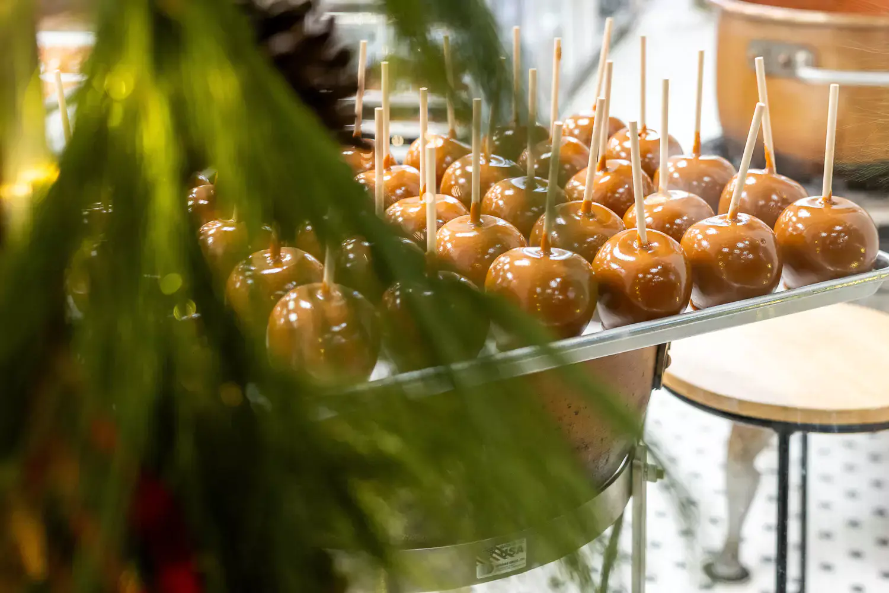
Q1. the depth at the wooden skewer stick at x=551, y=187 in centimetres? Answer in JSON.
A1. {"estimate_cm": 93.5}

